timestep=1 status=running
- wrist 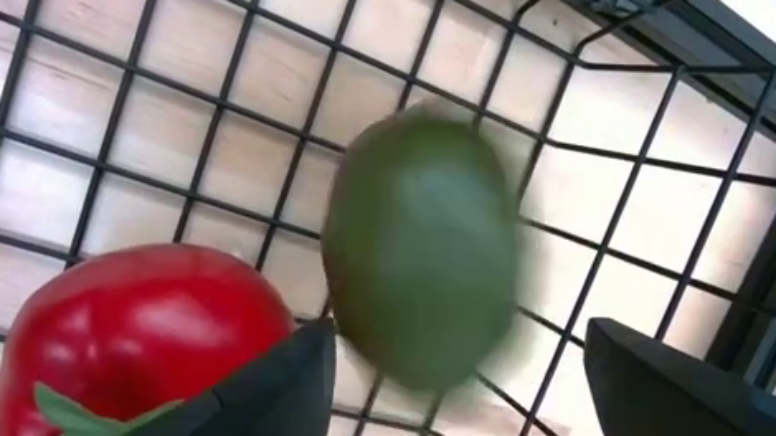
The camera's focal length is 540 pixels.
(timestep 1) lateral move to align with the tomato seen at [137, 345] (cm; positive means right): -6.9
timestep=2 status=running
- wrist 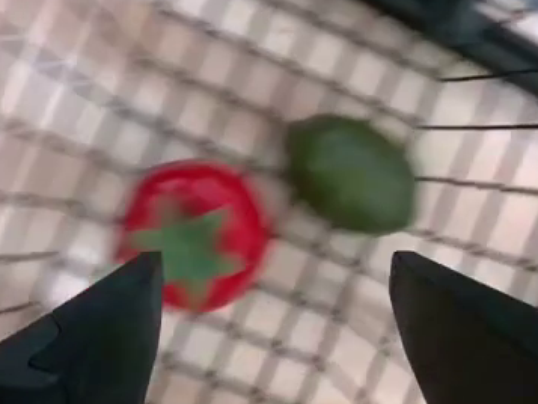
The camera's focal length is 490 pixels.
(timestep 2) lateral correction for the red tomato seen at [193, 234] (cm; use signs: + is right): -3.0
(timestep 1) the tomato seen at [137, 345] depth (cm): 11.0
